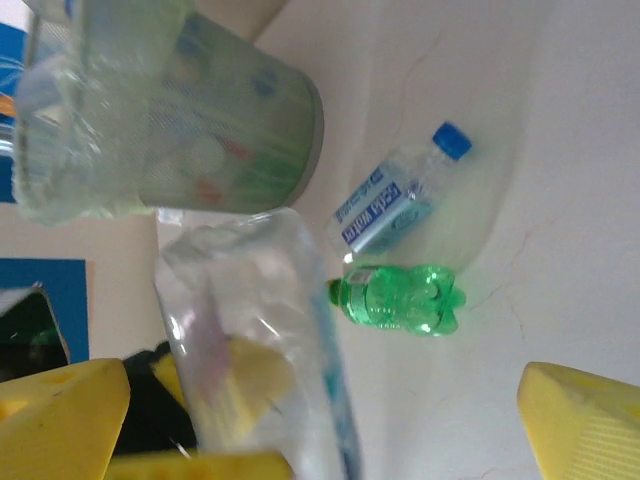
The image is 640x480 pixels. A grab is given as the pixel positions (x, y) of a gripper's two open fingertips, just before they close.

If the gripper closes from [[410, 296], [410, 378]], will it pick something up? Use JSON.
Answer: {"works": false, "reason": "finger_hits_object"}

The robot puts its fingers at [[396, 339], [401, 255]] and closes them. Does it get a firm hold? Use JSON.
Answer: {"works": true}

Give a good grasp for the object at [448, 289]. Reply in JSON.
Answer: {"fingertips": [[398, 255], [398, 338]]}

